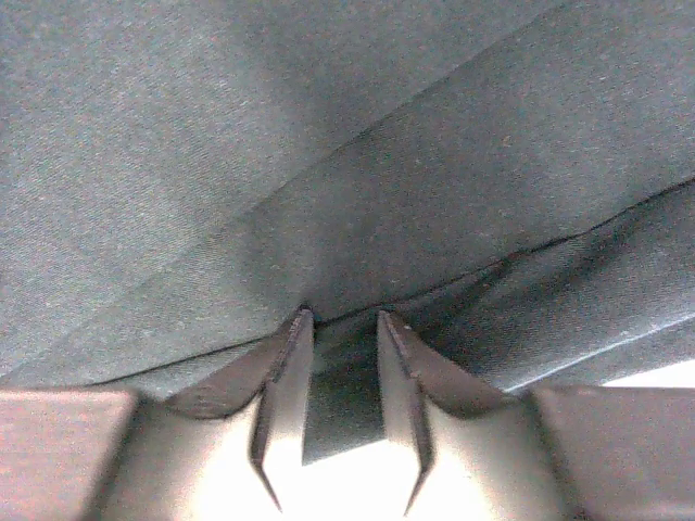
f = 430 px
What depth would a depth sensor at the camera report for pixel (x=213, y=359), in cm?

16.0

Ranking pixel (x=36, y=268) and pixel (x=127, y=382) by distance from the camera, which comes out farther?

pixel (x=127, y=382)

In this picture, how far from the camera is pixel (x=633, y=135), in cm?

10.4

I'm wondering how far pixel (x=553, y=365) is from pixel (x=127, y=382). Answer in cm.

15.8

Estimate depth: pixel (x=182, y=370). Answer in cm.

16.4

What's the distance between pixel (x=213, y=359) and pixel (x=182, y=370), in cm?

1.5

